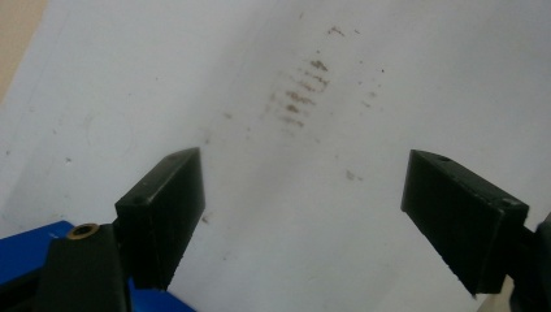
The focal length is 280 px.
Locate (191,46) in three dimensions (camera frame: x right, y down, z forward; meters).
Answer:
(-0.079, -0.104, 0.265)

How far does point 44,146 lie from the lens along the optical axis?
0.287 meters

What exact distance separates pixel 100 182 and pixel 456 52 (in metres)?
0.355

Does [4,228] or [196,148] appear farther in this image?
[4,228]

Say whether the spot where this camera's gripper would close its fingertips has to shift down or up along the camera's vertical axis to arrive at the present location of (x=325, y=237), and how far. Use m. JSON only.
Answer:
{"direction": "down", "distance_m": 0.068}

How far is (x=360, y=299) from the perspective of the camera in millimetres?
263

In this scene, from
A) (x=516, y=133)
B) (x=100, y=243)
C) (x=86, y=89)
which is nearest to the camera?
(x=100, y=243)

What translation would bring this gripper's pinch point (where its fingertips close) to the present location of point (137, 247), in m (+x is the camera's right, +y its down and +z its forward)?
(-0.044, 0.015, -0.044)

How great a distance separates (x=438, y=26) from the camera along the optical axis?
0.794 ft

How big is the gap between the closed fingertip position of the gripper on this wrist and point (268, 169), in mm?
152

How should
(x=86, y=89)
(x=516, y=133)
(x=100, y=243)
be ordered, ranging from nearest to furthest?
(x=100, y=243), (x=516, y=133), (x=86, y=89)

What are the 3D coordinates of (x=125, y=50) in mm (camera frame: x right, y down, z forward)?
(-146, -103, 272)

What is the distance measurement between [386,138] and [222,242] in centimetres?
18.2

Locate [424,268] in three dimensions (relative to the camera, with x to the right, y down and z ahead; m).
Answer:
(0.136, 0.102, 0.256)

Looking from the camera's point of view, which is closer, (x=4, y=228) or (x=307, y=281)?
(x=307, y=281)

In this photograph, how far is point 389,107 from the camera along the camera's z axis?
25.0cm

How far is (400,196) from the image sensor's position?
0.833ft

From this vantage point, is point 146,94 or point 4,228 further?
point 4,228

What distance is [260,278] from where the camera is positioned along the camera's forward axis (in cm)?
27.2

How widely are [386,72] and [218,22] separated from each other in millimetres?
159

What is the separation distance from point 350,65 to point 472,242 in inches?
8.18

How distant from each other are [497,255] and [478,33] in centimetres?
24.7

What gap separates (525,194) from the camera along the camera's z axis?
24.4 centimetres

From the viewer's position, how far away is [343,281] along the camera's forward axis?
0.264 meters

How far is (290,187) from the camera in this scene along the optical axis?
0.264 meters

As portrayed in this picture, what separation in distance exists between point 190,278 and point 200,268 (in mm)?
16

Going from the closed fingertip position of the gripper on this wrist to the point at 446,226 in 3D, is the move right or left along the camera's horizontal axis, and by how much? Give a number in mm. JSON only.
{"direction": "right", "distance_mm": 40}
